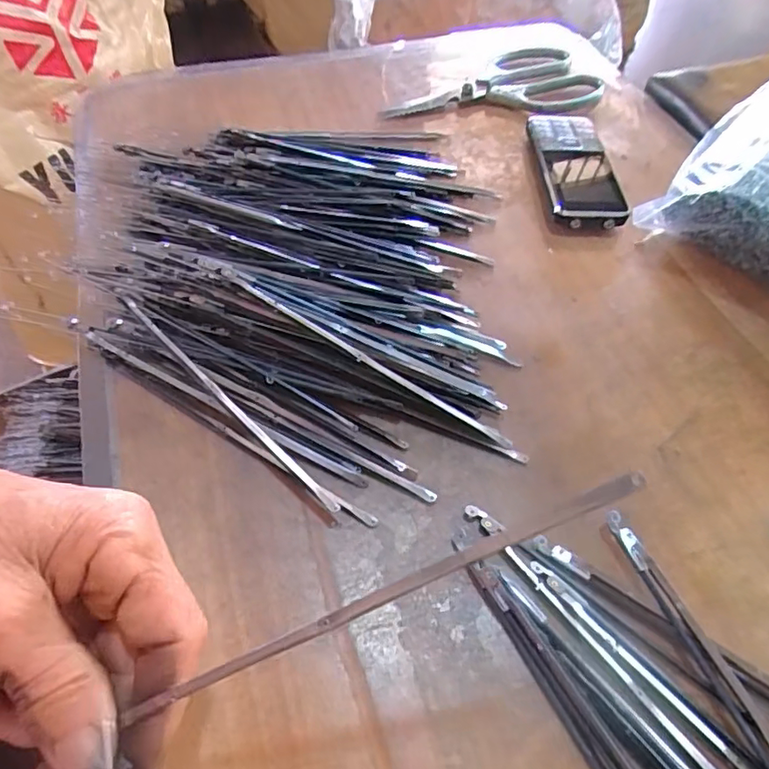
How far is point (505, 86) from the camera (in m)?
0.476
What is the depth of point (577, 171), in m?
0.407
